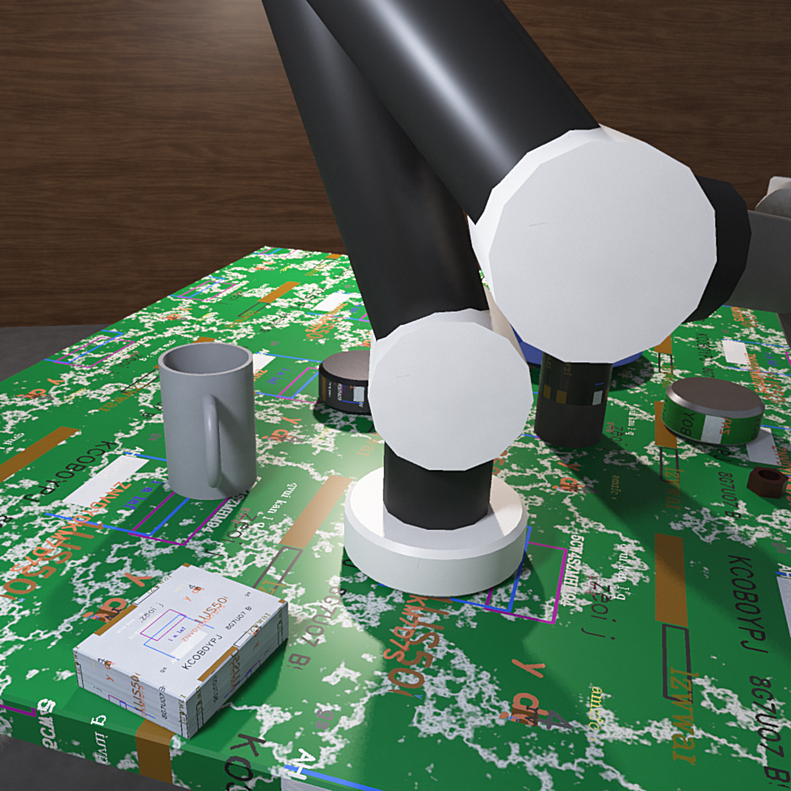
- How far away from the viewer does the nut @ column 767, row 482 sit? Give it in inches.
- ~24.9 inches
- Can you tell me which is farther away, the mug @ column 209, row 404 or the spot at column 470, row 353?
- the mug @ column 209, row 404
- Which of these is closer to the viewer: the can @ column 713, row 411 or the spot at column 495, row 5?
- the spot at column 495, row 5
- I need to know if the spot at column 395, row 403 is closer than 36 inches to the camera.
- yes
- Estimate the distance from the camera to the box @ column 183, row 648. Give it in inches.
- ~16.6 inches
